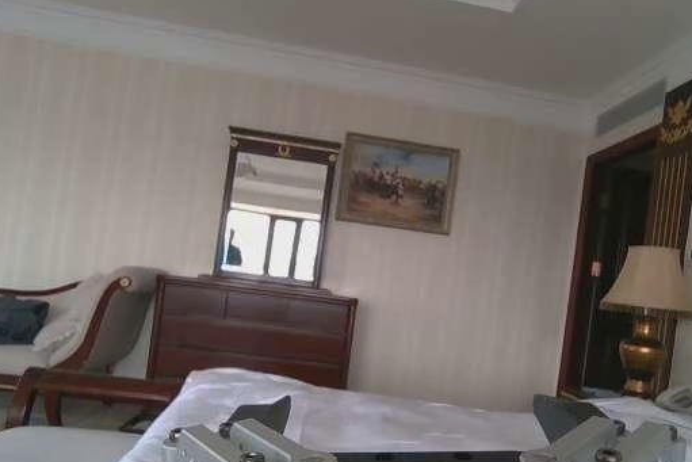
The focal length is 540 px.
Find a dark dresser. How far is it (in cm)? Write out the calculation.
Position in the image: (249, 335)
Endpoints: (153, 325), (350, 335)
Size in the image = √((350 - 153)² + (335 - 325)²) = 197 px
True size ≈ 113.1 cm
Distance from the camera = focal length · true size / size in the image = 540 · 113.1 / 197 = 310.0 cm
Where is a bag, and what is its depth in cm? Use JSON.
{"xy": [2, 319], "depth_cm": 286.6}
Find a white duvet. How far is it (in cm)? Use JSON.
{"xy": [396, 419], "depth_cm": 137.9}
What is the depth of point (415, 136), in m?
3.72
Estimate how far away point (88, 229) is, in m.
3.44
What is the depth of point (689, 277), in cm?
263.6
